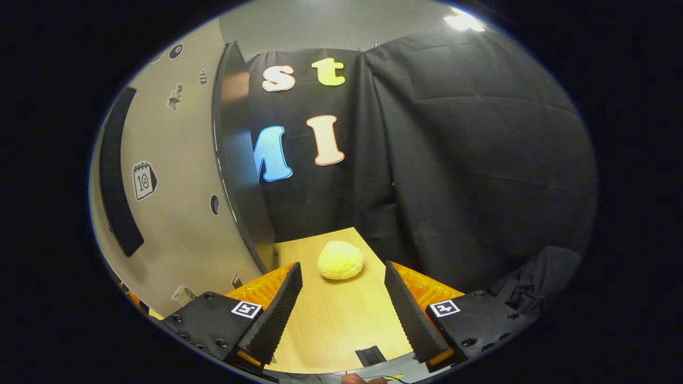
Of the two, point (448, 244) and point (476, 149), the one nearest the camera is point (476, 149).
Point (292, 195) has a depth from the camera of 0.872 m.
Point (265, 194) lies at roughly 0.809 m from the camera.
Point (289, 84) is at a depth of 0.742 m.
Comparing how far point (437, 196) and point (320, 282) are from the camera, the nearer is point (320, 282).
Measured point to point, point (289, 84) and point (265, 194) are 0.728 m apart.
